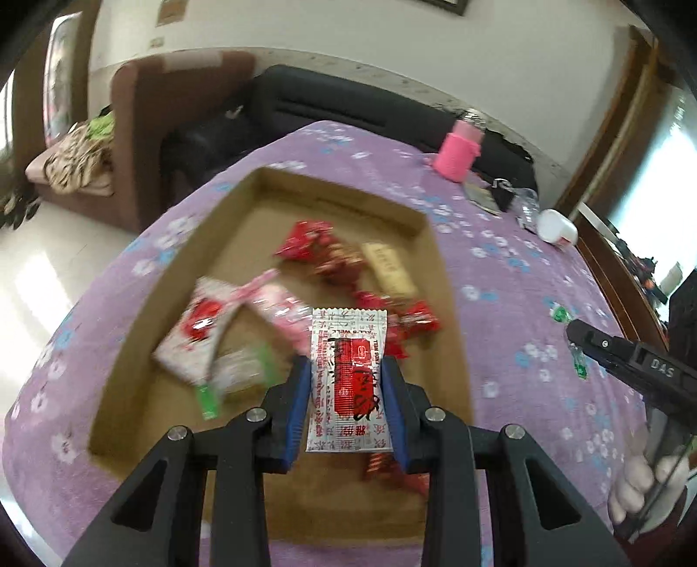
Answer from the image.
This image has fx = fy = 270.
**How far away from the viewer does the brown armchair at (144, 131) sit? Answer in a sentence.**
In camera coordinates, the brown armchair at (144, 131) has a depth of 73 cm.

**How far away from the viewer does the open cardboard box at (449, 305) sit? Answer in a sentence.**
In camera coordinates, the open cardboard box at (449, 305) has a depth of 21 cm.

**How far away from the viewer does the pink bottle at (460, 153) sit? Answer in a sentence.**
In camera coordinates, the pink bottle at (460, 153) has a depth of 50 cm.

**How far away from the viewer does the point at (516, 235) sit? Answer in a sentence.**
In camera coordinates, the point at (516, 235) has a depth of 47 cm.

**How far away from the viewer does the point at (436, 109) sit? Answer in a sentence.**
In camera coordinates, the point at (436, 109) has a depth of 123 cm.

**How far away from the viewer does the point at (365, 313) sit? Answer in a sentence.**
In camera coordinates, the point at (365, 313) has a depth of 14 cm.

